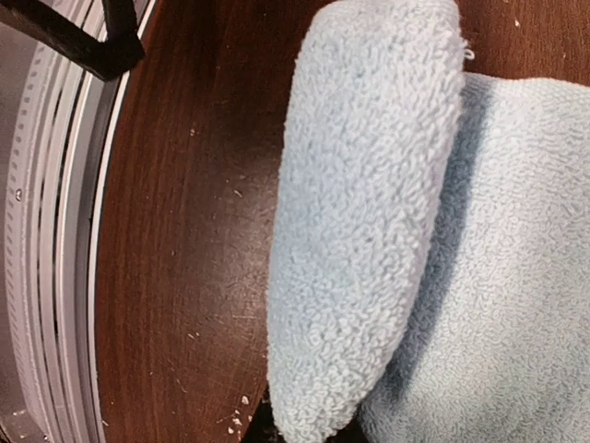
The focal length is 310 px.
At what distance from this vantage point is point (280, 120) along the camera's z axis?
102 mm

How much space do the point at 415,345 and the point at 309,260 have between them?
0.04 meters

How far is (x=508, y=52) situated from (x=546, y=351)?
0.09 m

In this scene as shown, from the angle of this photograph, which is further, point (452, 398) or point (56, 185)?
point (56, 185)

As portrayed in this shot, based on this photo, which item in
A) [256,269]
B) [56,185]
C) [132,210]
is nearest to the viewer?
[256,269]

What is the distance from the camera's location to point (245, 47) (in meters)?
0.11

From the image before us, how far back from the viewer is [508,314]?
71mm

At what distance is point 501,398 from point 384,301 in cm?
6.3

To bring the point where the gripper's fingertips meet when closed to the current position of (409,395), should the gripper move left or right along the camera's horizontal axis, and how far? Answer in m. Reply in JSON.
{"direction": "right", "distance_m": 0.031}

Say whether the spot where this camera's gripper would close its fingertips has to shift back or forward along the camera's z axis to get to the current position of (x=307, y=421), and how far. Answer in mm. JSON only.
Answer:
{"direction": "back", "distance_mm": 36}

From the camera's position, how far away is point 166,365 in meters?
0.13

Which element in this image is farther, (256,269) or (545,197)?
(256,269)

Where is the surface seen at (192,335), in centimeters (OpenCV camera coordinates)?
(-4.5, 4.9, 12.1)

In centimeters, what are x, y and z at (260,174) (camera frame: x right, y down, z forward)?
(-1.3, -1.5, 10.6)

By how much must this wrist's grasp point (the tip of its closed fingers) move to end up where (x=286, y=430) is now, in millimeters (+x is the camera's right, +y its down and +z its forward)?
(-5, -9, -35)

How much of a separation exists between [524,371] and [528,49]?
0.326ft

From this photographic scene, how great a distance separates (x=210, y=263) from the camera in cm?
11.5

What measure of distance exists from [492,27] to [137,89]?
0.491ft

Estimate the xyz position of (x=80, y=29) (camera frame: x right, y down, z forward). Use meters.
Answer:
(-0.072, -0.063, 0.073)

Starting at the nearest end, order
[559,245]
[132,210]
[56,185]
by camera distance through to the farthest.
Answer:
[559,245] < [132,210] < [56,185]

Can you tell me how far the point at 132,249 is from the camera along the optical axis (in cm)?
13.1

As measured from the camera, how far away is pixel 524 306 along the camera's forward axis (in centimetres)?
6.9

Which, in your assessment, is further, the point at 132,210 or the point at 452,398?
the point at 132,210

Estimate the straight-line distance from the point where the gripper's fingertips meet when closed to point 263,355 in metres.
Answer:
0.02

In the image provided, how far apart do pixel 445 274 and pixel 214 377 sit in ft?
0.33

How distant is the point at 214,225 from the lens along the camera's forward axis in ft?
0.37

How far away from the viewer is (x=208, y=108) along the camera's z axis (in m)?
0.11
